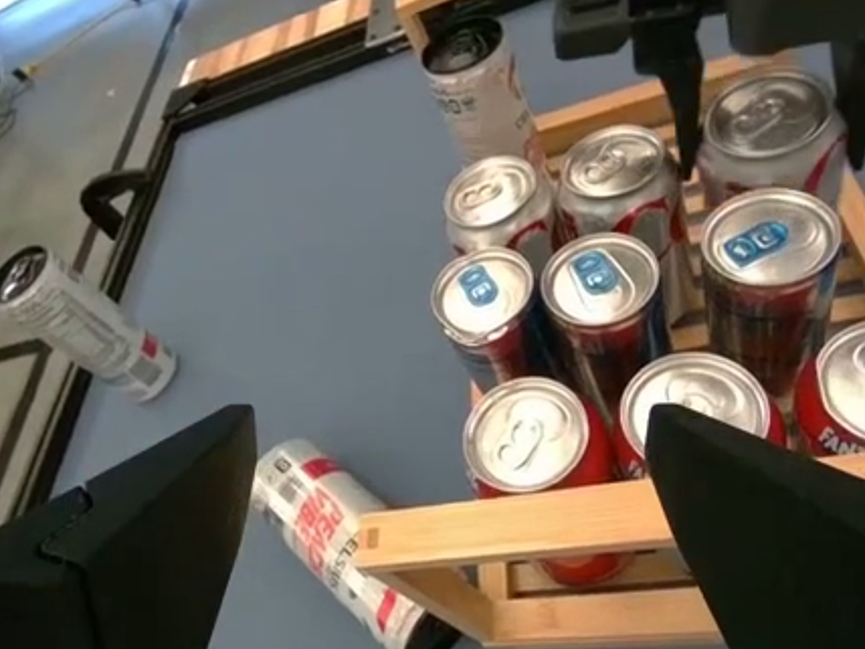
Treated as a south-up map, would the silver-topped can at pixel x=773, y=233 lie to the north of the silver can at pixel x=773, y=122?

yes

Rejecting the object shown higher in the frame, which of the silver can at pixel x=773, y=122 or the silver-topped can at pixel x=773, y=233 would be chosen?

the silver-topped can

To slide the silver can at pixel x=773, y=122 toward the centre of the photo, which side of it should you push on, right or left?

right

